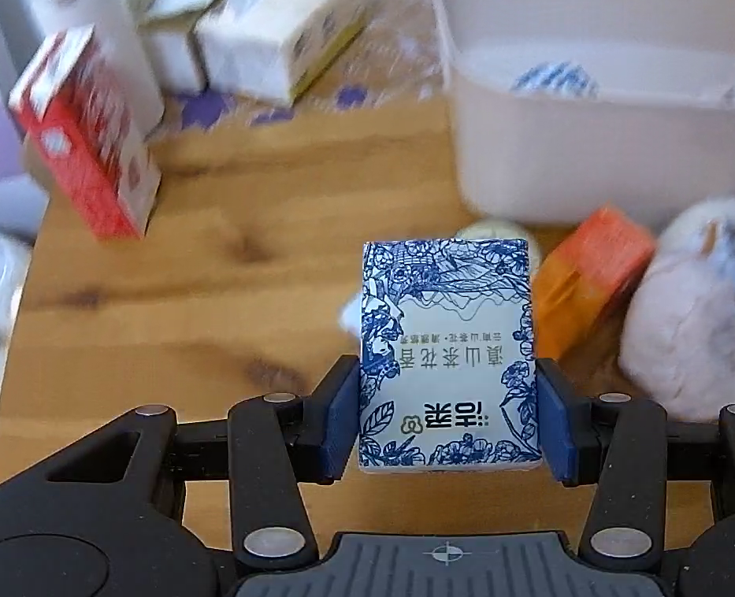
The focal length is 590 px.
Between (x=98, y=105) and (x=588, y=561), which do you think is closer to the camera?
(x=588, y=561)

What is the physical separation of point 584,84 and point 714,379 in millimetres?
174

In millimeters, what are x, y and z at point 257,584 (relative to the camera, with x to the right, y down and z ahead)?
(-13, 32, 61)

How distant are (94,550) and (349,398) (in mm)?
75

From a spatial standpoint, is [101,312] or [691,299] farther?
[101,312]

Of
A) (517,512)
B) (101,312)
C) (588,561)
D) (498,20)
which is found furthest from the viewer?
(498,20)

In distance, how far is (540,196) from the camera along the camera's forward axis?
310 millimetres

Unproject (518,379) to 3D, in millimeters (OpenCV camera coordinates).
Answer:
(36, 20, 137)

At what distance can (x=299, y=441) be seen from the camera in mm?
106

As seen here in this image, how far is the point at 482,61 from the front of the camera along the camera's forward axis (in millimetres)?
425

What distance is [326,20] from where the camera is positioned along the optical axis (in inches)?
16.06

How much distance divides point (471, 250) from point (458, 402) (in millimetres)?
40

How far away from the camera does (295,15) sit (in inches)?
15.07

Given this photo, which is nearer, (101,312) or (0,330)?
(101,312)

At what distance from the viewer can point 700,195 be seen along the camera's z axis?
0.293 meters

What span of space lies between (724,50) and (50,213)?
56.5cm

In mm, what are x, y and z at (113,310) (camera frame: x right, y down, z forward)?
(-163, 11, 352)

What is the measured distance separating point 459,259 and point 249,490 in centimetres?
9.0

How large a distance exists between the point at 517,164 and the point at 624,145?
56mm

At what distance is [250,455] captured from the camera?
3.43 inches

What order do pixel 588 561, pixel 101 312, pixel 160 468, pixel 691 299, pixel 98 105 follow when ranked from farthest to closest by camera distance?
pixel 101 312
pixel 98 105
pixel 691 299
pixel 160 468
pixel 588 561

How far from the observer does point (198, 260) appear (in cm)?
36.5

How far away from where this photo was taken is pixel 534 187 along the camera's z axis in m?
0.303
